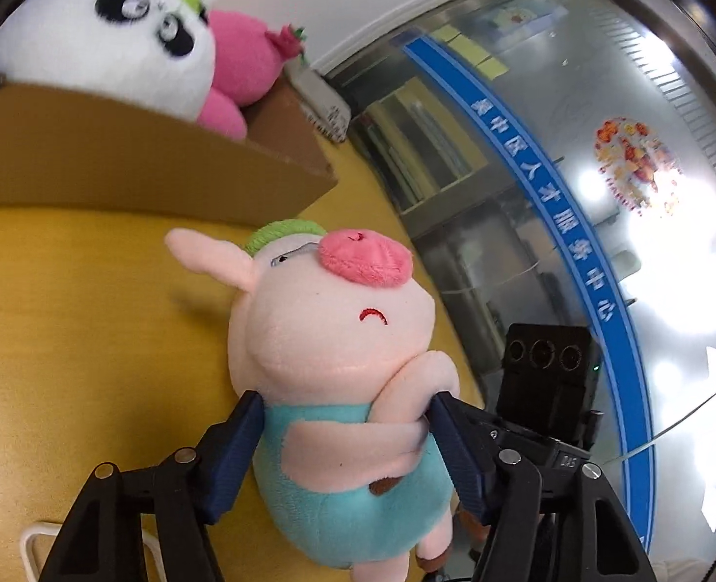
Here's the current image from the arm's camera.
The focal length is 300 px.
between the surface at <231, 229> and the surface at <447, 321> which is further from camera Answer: surface at <447, 321>
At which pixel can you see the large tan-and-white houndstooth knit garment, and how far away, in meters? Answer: No large tan-and-white houndstooth knit garment visible
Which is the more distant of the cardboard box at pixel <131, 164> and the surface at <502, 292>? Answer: surface at <502, 292>
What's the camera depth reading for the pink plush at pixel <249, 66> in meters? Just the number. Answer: 0.235
